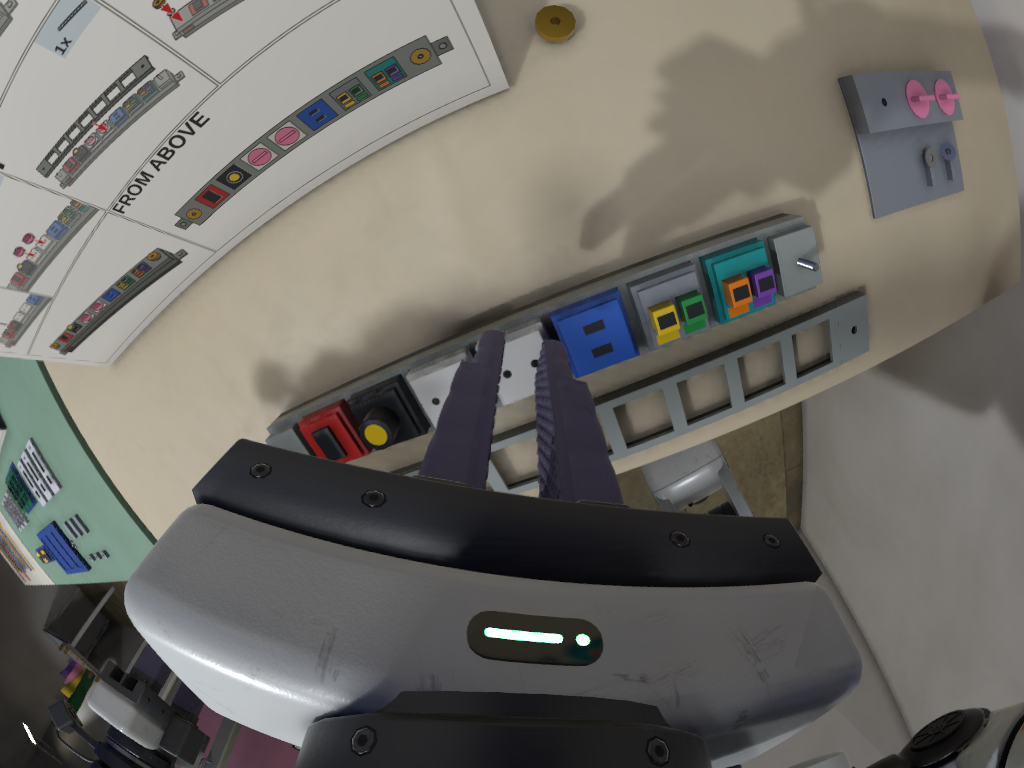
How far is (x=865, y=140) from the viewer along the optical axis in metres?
0.206

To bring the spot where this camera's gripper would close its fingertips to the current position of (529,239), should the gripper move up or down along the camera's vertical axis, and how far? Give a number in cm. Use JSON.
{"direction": "up", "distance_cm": 8.3}

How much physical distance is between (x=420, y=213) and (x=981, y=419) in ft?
2.952

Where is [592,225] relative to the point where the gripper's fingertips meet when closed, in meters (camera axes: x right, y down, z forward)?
(0.050, -0.093, 0.054)

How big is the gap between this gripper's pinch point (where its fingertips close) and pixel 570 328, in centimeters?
5.5

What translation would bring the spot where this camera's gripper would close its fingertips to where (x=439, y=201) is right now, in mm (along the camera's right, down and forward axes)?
(-53, -109, 51)

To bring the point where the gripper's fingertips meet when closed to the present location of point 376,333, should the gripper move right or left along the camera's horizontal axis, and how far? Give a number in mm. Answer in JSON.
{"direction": "left", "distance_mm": 106}

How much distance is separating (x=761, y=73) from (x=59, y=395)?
91.8 centimetres

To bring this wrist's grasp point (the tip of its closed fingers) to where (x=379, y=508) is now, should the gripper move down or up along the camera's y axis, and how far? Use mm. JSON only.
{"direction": "down", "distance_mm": 35}

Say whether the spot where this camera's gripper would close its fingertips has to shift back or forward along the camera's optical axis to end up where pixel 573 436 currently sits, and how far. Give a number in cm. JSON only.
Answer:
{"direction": "back", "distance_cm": 8.6}

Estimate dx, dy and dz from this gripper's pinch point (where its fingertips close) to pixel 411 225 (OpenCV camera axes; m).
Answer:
(-0.073, -0.095, 0.058)

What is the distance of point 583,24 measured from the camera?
0.200 meters

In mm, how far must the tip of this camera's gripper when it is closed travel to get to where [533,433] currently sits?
120

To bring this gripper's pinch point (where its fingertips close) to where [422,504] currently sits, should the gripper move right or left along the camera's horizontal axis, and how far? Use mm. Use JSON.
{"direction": "left", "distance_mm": 20}

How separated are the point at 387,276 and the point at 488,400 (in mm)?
186

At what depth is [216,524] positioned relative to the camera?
0.054 metres

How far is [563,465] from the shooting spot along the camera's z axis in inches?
4.32

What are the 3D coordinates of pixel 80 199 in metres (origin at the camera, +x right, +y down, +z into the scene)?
(-0.261, -0.112, 0.136)

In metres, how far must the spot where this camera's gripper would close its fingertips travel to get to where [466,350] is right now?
0.070

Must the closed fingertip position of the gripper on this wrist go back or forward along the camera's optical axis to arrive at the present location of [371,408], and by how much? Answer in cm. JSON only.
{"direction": "forward", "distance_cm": 7.1}
